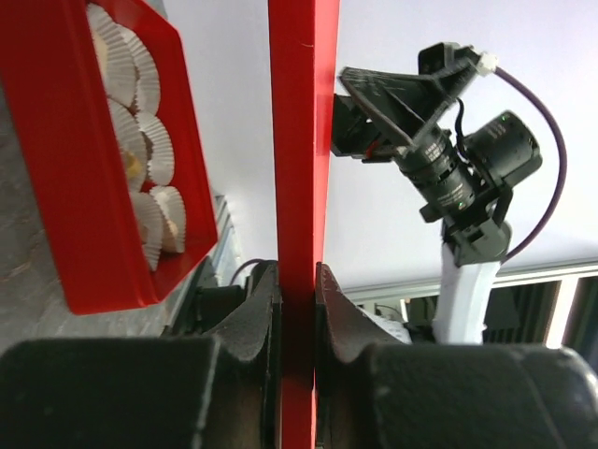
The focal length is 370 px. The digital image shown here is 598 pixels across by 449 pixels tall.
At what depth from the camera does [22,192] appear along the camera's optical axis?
23.7 cm

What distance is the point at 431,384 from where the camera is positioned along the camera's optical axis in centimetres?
3.1

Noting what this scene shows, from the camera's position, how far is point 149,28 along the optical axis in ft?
1.250

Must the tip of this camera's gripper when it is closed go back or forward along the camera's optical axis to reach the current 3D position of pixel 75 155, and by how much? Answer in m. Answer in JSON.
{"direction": "forward", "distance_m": 0.092}

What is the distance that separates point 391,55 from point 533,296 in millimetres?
1956

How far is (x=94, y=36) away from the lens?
313mm

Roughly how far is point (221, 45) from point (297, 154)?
613 millimetres

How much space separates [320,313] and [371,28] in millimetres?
644

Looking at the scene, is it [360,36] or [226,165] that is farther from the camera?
[226,165]

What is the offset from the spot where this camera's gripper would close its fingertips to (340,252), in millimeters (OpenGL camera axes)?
(84, -41, -688)

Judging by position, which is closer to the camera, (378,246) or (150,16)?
(150,16)

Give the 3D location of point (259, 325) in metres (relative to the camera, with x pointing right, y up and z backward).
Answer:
(-0.010, -0.023, -0.084)

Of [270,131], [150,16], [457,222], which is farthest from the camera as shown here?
[270,131]

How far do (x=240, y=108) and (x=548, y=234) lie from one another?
0.732m

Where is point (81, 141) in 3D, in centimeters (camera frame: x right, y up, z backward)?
(-14.7, 5.5, -23.9)

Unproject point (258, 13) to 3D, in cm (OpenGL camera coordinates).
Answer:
(-7.7, 35.2, -60.3)

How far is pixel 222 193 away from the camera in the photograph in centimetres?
75.4

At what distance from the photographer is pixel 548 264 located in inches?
34.01

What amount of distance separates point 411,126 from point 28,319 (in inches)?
12.39

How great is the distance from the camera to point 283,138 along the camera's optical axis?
9.6 centimetres

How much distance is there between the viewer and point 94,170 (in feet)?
0.801

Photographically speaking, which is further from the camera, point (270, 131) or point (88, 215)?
point (270, 131)

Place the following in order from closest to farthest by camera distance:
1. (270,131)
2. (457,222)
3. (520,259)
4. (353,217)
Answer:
(457,222)
(270,131)
(353,217)
(520,259)

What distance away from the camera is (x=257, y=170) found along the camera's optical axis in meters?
0.734

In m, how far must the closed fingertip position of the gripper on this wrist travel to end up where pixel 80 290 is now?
0.200

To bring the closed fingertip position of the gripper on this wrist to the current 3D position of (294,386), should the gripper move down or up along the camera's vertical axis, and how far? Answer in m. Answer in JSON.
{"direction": "down", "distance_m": 0.035}

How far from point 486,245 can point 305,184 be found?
37.0 centimetres
